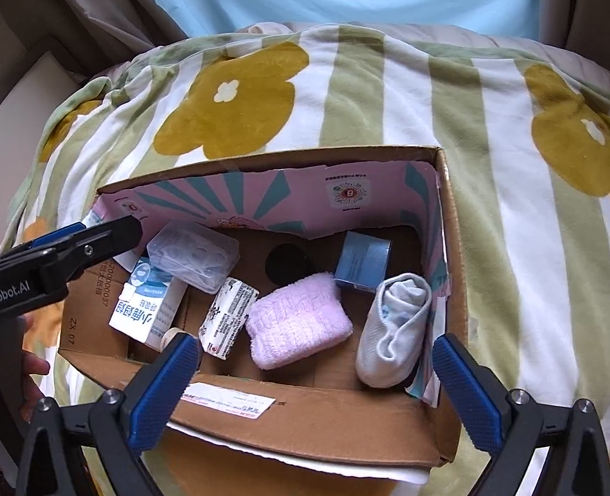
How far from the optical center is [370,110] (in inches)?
11.56

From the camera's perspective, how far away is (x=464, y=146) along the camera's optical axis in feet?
0.84

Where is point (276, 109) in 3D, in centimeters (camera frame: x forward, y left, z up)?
(32.5, 3.8, 17.8)

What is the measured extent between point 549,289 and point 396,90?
0.29 m

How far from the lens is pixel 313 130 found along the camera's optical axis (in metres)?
0.30

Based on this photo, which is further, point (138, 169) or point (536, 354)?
point (138, 169)

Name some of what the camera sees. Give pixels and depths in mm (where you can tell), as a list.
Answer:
- white-and-blue carton (145, 306): 225 mm
- open cardboard box (321, 429): 121 mm
- small blue box (362, 265): 189 mm
- striped blanket (539, 265): 181 mm
- clear plastic case (192, 254)
- folded pink towel (296, 320): 191 mm

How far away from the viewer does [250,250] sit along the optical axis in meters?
0.25

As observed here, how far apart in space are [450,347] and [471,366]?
0.047 ft

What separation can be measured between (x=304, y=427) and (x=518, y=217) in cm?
25.2

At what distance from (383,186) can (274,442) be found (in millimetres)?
163

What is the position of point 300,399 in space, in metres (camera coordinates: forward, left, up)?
(0.160, 0.004, -0.097)

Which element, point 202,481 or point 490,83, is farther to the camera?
point 490,83

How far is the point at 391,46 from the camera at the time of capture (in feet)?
1.08

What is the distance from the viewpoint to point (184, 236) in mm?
244

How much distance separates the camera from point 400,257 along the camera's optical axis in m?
0.21

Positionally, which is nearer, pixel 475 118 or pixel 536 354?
pixel 536 354

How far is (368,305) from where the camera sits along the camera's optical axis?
8.15 inches
